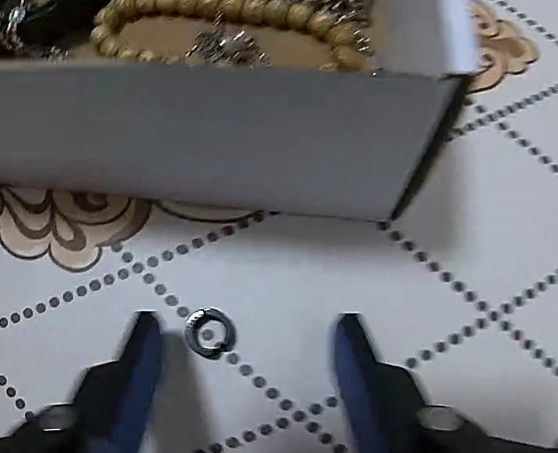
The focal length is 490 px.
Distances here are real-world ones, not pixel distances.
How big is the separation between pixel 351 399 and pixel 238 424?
4.0 centimetres

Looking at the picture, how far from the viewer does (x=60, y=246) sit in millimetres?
144

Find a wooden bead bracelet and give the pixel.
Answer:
(234, 14)

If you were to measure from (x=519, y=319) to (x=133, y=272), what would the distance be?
118 millimetres

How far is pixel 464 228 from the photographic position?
143 mm

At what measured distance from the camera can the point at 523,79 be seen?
0.161 metres

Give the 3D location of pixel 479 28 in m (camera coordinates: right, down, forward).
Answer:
(0.081, -0.077, 0.170)

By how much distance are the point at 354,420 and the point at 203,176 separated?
0.072m

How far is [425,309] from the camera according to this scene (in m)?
0.135

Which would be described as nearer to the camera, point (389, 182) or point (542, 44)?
point (389, 182)

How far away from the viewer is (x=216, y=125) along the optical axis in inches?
3.94

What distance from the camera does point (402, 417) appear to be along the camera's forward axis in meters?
0.083

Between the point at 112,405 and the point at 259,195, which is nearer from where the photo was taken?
the point at 112,405

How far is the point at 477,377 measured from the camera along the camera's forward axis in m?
0.128

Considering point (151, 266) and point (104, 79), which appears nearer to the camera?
point (104, 79)

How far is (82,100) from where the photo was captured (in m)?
0.094

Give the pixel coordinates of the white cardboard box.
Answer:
[133,131]

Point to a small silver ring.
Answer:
(207,337)

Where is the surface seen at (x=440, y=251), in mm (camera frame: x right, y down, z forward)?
(49, 8, 141)

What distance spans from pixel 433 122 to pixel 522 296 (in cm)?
7.6
